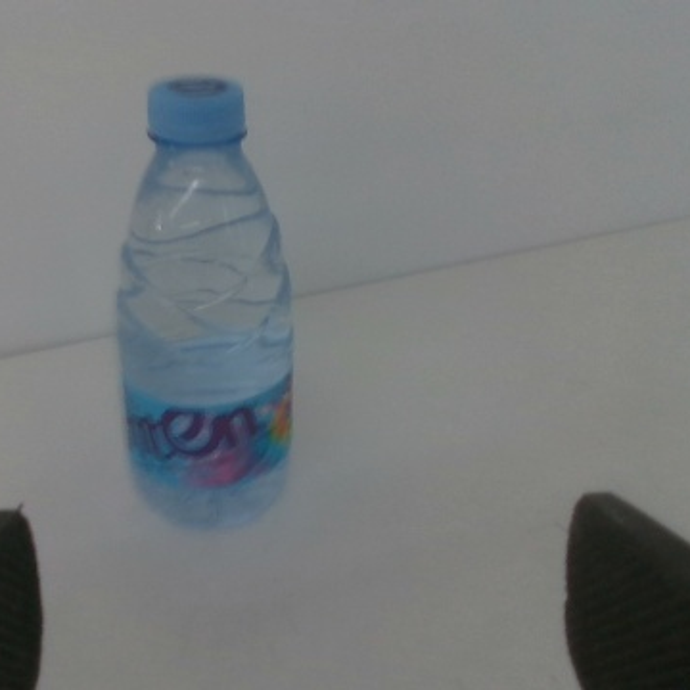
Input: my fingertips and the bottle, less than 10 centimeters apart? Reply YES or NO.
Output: NO
